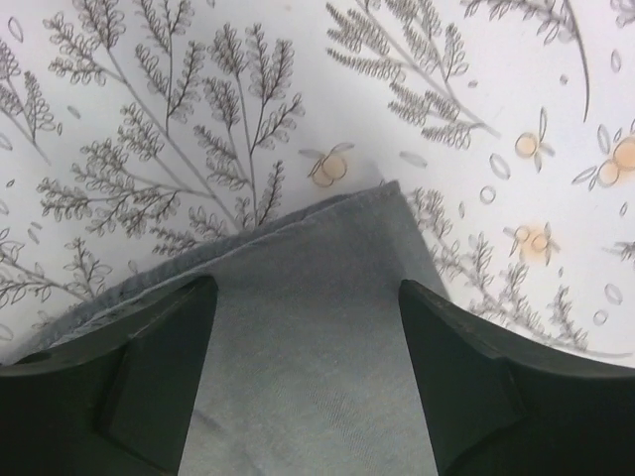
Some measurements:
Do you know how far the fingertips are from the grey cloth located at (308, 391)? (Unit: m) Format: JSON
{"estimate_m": 0.047}
